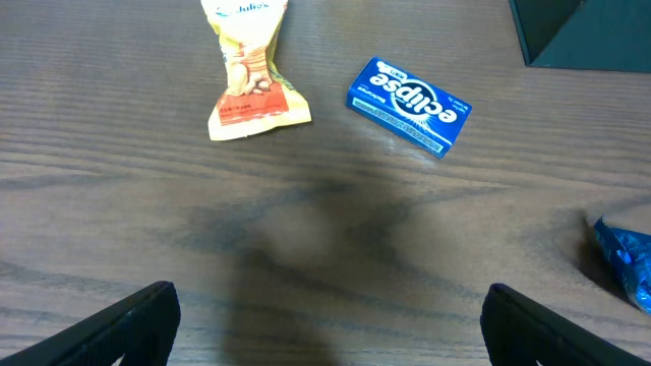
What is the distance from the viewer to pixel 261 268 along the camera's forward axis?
0.193 m

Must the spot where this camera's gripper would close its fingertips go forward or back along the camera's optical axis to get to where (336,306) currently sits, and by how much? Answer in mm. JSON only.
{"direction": "forward", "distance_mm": 92}

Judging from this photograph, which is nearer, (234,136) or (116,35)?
(234,136)

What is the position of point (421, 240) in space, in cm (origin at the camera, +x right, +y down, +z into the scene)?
(5.8, 3.5, 20.4)

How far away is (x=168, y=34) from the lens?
259 mm

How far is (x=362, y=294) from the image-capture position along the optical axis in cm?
19.0

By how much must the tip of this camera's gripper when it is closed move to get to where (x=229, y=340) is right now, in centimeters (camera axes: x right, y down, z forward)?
(-5.3, 5.1, 8.3)

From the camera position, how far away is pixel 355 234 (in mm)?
204

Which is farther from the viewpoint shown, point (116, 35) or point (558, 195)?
point (116, 35)

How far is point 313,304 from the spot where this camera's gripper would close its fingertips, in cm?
9.9

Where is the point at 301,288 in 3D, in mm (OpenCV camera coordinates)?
(-15, 60, 190)

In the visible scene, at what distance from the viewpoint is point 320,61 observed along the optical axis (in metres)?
0.255

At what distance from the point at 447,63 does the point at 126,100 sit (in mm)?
242

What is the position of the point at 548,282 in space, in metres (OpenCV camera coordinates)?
(0.133, 0.059, 0.197)

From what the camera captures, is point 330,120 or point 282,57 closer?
point 330,120

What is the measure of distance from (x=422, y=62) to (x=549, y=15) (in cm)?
9.5

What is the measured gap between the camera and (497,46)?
10.59 inches

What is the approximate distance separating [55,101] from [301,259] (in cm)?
20.8

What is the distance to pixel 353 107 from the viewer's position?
0.232 metres

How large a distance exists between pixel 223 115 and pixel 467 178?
16.6 centimetres

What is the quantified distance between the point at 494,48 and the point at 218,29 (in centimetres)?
21.7

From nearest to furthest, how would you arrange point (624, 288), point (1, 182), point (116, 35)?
point (624, 288), point (1, 182), point (116, 35)

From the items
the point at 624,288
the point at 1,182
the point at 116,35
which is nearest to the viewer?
the point at 624,288

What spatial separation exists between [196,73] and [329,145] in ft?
0.377

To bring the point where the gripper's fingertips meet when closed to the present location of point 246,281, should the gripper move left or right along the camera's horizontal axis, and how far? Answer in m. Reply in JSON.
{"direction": "left", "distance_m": 0.046}

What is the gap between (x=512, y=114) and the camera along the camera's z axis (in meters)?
0.243

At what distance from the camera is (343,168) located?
0.220 metres
